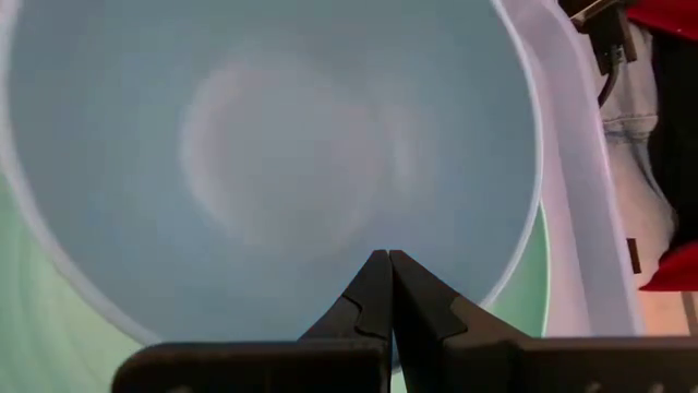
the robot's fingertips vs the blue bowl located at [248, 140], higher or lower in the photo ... Lower
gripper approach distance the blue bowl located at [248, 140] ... 6 centimeters
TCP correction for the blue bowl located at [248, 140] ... Left: 6 centimeters, then up: 3 centimeters
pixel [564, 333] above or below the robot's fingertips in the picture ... Below
